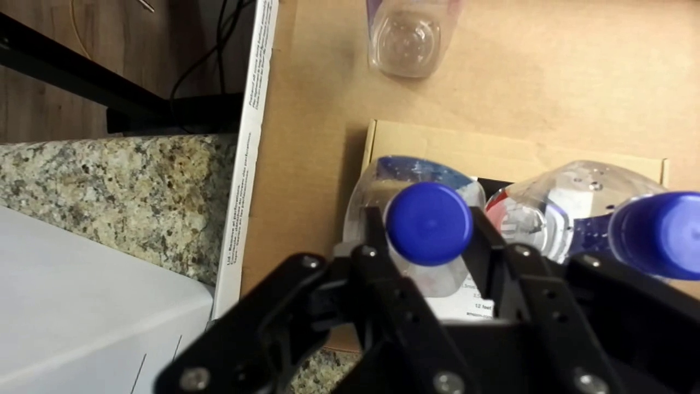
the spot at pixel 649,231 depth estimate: 13.7 cm.
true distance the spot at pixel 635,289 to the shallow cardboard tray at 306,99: 29.5 cm.
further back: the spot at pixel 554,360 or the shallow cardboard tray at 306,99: The shallow cardboard tray at 306,99.
